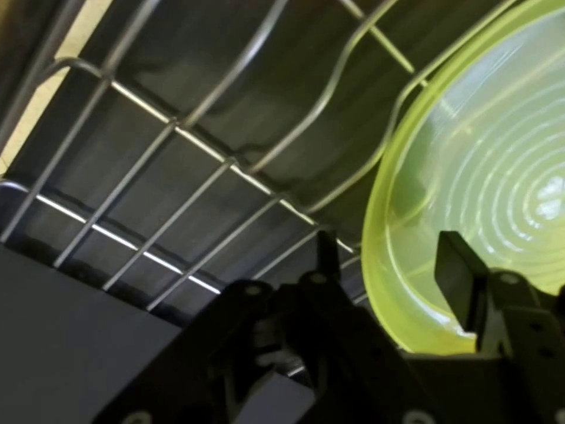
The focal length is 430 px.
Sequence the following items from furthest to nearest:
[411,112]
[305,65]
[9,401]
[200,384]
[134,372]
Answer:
[134,372] → [9,401] → [305,65] → [411,112] → [200,384]

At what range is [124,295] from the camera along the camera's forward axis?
280 millimetres

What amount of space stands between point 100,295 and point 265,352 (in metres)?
0.183

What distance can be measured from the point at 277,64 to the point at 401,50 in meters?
0.051

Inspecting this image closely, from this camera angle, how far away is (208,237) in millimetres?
249

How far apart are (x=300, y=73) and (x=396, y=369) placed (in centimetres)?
13.7

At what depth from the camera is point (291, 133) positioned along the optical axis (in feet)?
0.666

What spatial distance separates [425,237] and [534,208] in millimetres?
63

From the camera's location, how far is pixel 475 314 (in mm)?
131

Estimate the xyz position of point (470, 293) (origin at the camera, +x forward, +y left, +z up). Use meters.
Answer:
(0.132, -0.059, -0.026)

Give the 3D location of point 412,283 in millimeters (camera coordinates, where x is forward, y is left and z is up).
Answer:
(205, -63, -35)

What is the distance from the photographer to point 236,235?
24.6cm

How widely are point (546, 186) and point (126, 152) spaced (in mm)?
207

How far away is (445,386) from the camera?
8.5 cm

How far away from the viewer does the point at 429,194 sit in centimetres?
19.4

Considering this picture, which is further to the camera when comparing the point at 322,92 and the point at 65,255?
the point at 65,255

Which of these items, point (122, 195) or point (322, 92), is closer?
point (322, 92)

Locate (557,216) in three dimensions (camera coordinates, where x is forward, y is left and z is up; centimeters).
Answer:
(21.8, -14.3, -0.2)

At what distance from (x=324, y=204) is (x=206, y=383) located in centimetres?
15.1

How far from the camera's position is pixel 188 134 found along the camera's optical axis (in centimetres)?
20.5

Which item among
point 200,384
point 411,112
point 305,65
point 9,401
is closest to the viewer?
point 200,384

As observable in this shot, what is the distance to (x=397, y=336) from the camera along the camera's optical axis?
0.629 ft

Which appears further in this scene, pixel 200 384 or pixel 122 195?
pixel 122 195
